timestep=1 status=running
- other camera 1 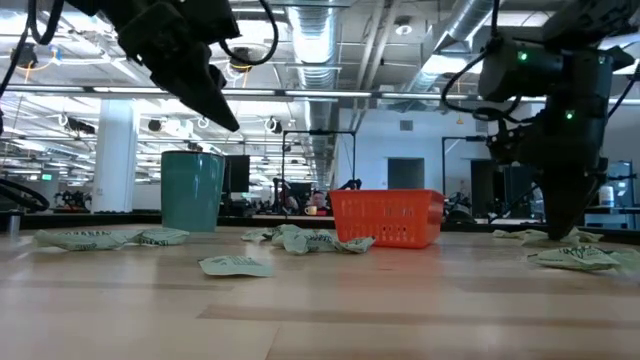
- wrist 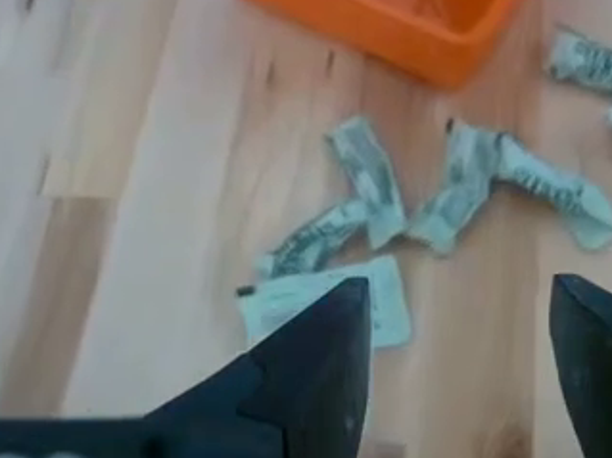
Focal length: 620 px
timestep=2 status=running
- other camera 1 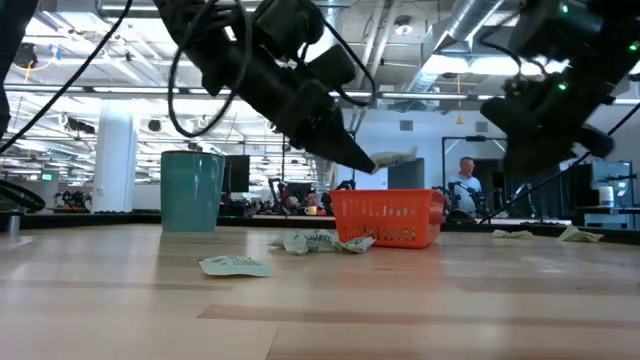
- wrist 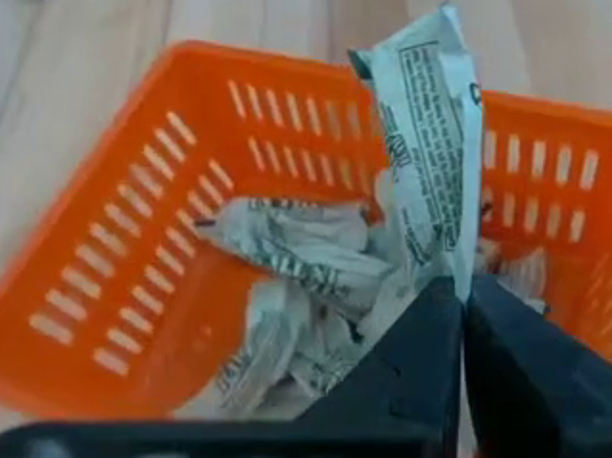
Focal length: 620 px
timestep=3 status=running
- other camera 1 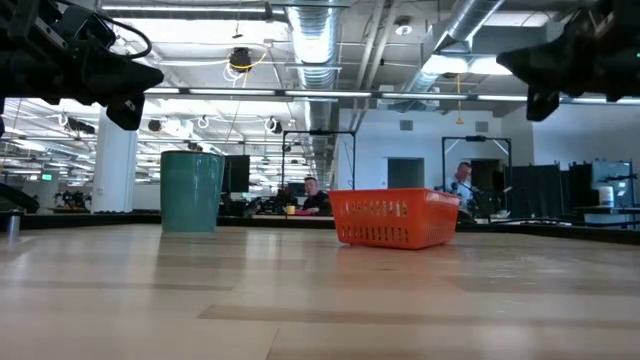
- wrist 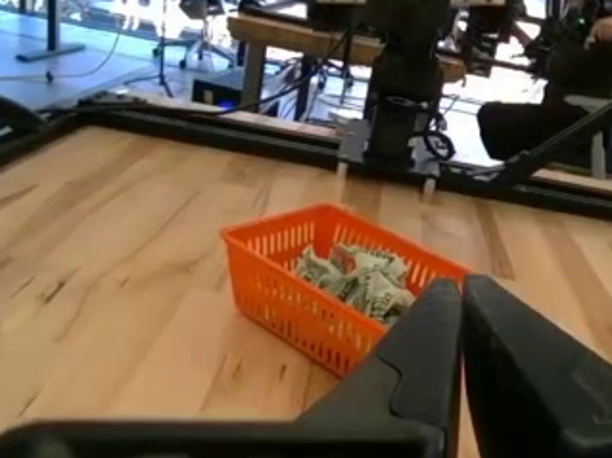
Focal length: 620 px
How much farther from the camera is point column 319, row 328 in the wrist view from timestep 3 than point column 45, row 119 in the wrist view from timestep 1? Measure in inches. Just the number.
3.1

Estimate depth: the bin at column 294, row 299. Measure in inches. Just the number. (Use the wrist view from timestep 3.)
15.3

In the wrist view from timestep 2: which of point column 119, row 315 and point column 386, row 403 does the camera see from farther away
point column 119, row 315

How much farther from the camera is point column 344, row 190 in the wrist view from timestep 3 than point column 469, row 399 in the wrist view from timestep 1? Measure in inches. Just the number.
18.0

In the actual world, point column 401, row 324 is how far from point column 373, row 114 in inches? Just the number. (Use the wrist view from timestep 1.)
3.7

